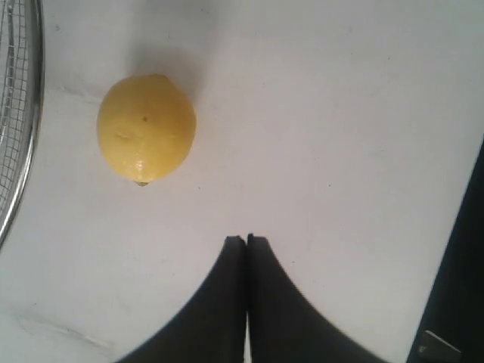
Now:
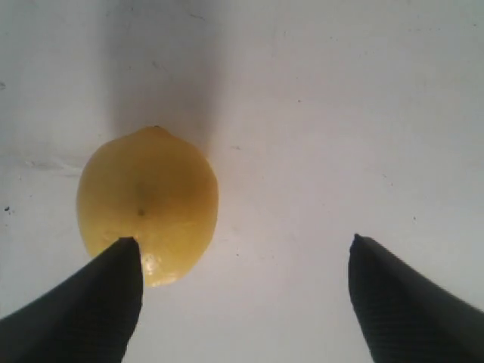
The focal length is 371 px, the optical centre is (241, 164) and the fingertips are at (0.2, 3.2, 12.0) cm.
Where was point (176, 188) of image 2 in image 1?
[170, 110]
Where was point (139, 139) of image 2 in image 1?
[150, 77]
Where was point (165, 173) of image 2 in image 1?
[164, 99]
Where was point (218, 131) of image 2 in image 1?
[203, 93]
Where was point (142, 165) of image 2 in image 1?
[150, 91]
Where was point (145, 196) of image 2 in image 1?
[149, 110]
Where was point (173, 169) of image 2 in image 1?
[170, 98]
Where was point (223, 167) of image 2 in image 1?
[202, 120]
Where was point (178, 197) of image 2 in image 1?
[170, 116]
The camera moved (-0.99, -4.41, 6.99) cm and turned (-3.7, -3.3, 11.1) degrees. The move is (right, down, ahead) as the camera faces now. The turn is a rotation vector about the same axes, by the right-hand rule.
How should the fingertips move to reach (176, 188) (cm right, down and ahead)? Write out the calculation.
Match in image 1: (170, 110)
Lens distortion: small
Corrected for the turn = (170, 110) rotated by (3.7, 3.3, -11.1) degrees = (180, 99)
Shift in y = 99 − 188 = -89 px
Pixels from centre = 99 − 164 = -65 px
Depth = (focal length × move down − pixels from centre × move ahead) / shift = (371 × (-4.41) − (-65) × 6.99) / (-89) = (-1636.11 − (-454.35)) / (-89) = -1181.76 / (-89) = 13.3 cm
Right of the camera = (x − centre x) × depth / focal length = (176 − 241) × 13.3 / 371 = -2.3 cm
Down from the camera = (y − centre y) × depth / focal length = (188 − 164) × 13.3 / 371 = 0.9 cm
Offset = (right, down, depth) − fingertips = (-2.3, 0.9, 13.3) − (0.2, 3.2, 12.0) = (-2.5, -2.3, 1.3) cm
If I closed now, would that point be between the fingertips? no
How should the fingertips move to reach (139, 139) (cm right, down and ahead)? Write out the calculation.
Match in image 1: (150, 77)
Lens distortion: small
Corrected for the turn = (150, 77) rotated by (3.7, 3.3, -11.1) degrees = (154, 70)
Shift in y = 70 − 139 = -69 px
Pixels from centre = 70 − 164 = -94 px
Depth = (focal length × move down − pixels from centre × move ahead) / shift = (371 × (-4.41) − (-94) × 6.99) / (-69) = (-1636.11 − (-657.06)) / (-69) = -979.05 / (-69) = 14.2 cm
Right of the camera = (x − centre x) × depth / focal length = (139 − 241) × 14.2 / 371 = -3.9 cm
Down from the camera = (y − centre y) × depth / focal length = (139 − 164) × 14.2 / 371 = -1.0 cm
Offset = (right, down, depth) − fingertips = (-3.9, -1.0, 14.2) − (0.2, 3.2, 12.0) = (-4.1, -4.2, 2.2) cm
If I closed now, would that point be between the fingertips? no
